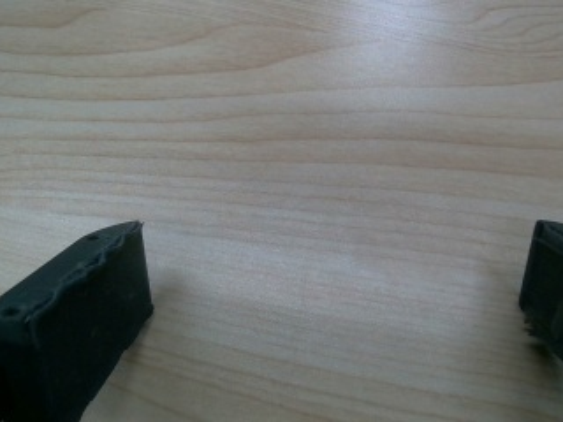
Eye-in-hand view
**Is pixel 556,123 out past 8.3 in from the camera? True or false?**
false

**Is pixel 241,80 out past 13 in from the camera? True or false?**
false

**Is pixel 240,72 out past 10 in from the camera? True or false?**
false

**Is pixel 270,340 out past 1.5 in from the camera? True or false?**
true

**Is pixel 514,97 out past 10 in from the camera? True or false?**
false

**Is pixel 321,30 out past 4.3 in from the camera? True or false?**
true

